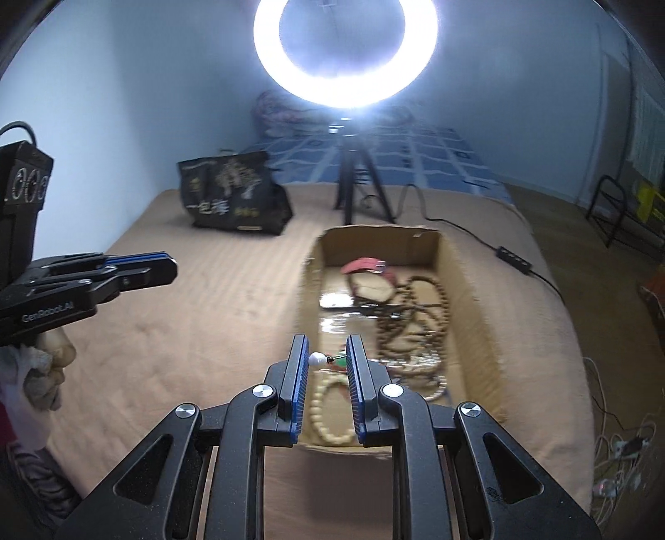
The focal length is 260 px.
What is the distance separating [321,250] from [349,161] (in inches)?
5.76

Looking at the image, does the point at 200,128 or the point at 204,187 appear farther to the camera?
the point at 200,128

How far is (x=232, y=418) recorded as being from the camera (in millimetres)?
64

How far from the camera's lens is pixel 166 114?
56.7 cm

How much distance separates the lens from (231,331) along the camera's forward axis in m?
0.298

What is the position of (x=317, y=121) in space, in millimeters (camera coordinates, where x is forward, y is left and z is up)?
(997, 44, 697)

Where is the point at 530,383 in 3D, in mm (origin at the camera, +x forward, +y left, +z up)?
(204, -232, -123)

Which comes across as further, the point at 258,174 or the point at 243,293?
the point at 258,174

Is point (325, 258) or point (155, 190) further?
point (155, 190)

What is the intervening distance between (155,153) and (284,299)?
667 millimetres

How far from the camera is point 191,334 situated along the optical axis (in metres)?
0.297

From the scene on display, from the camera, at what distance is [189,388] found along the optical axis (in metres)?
0.242

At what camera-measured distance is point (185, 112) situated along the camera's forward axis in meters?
0.638

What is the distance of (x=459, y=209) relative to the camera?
0.472 meters

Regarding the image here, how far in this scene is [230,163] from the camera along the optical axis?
38.7 cm

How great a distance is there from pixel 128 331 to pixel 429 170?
2.658ft

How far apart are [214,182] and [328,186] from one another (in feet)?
0.865
